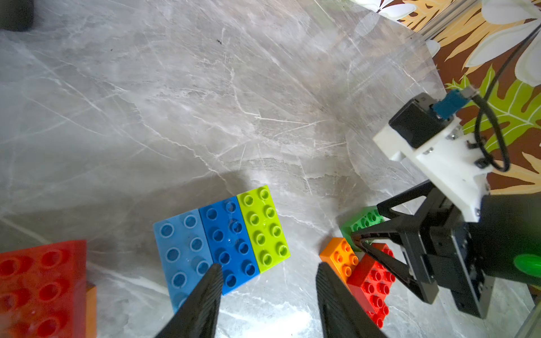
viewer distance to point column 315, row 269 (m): 0.220
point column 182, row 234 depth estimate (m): 0.137
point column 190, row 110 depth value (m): 0.206
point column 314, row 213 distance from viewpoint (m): 0.239
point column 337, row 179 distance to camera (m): 0.272
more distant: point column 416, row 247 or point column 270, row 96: point column 270, row 96
